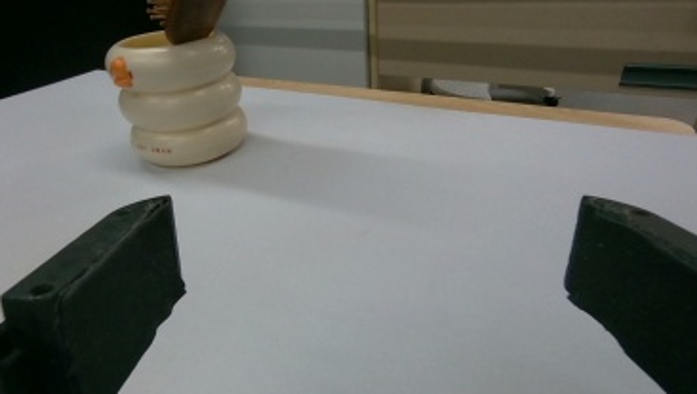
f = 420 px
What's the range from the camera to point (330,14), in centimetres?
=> 149.5 cm
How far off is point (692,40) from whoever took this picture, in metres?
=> 1.114 m
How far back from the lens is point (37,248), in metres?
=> 0.260 m
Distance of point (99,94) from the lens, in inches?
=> 21.5 in
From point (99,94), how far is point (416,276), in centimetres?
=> 52.7 cm
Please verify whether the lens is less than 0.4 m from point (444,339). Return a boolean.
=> True
